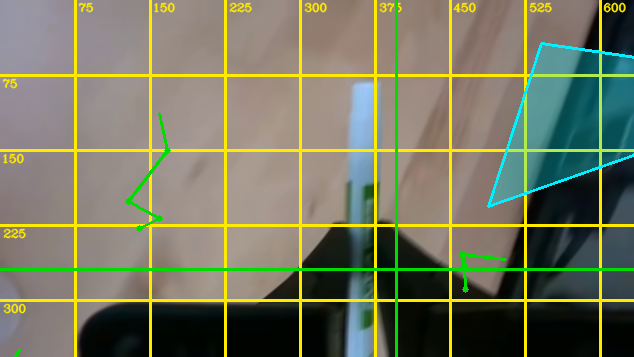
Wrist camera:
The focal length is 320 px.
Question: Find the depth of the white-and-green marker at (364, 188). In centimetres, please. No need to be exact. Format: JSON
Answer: {"answer_cm": 10}

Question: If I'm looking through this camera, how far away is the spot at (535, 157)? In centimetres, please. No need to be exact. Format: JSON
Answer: {"answer_cm": 25}

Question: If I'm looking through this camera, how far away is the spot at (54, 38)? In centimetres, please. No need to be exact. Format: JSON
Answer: {"answer_cm": 25}

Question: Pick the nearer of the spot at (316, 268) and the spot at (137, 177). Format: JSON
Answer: {"answer": "spot at (316, 268)"}

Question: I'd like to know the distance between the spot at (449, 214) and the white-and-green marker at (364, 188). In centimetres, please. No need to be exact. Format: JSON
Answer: {"answer_cm": 16}

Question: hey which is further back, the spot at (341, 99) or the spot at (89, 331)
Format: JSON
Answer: {"answer": "spot at (341, 99)"}

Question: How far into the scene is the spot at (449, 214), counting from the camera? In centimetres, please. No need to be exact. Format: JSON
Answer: {"answer_cm": 23}

